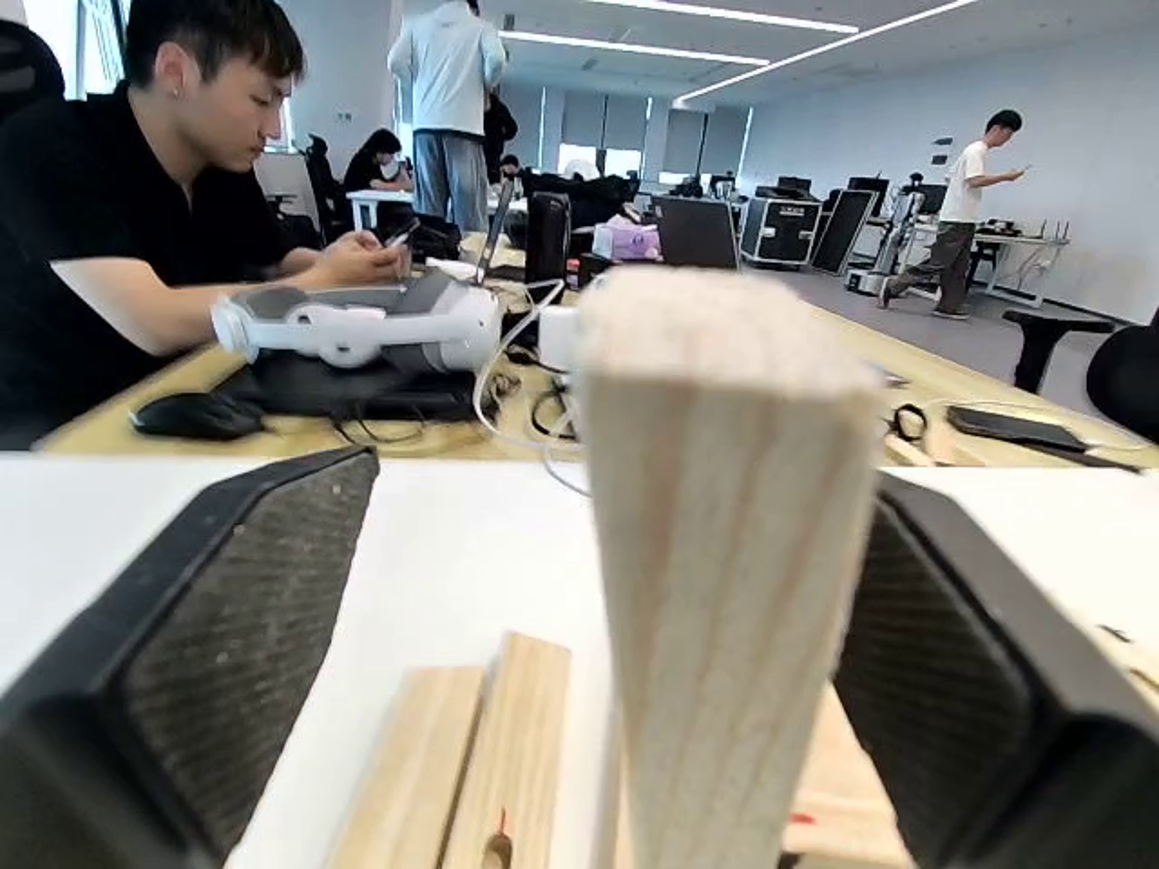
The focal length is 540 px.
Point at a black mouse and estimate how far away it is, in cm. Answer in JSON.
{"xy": [187, 415], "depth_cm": 45.9}
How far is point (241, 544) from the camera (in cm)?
6.1
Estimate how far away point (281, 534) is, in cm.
6.8
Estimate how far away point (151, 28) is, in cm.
66.5
